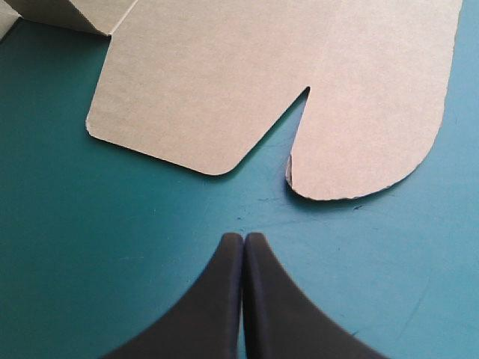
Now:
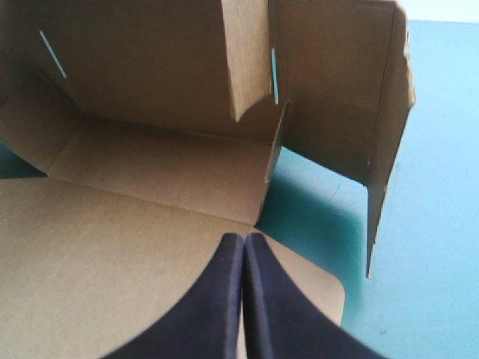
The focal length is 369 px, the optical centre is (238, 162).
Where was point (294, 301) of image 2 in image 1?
on the gripper
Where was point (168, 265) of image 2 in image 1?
[152, 105]
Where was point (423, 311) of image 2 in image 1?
[448, 170]
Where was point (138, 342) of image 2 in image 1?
on the gripper
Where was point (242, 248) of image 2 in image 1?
on the gripper
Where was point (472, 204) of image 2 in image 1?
out of view
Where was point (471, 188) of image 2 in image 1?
out of view
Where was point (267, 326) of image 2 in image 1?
on the gripper
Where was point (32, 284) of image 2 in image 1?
out of view
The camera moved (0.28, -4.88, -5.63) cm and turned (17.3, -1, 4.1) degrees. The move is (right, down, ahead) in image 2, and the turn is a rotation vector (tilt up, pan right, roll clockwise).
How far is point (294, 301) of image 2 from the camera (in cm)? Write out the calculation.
In image 1: it moves with the camera, so can't triangulate
Depth ≈ 8.0 cm
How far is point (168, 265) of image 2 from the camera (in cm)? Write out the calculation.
In image 1: (152, 105)
Lens distortion: small
Without the rotation = (152, 105) rotated by (-17.3, 1, -4.1) degrees = (159, 223)
Shift in y = 223 − 265 = -42 px
Pixels from centre = 223 − 162 = 61 px
Depth = (focal length × move down − pixels from centre × move ahead) / shift = (369 × (-4.88) − 61 × (-5.63)) / (-42) = (-1800.72 − (-343.43)) / (-42) = -1457.29 / (-42) = 34.7 cm
